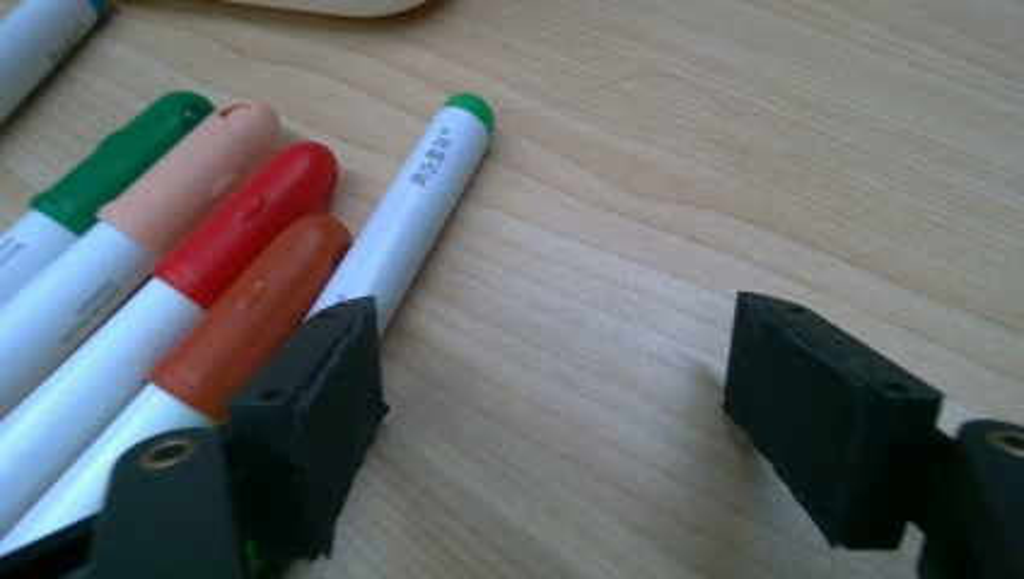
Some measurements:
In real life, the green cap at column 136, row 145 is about 4 centimetres long.
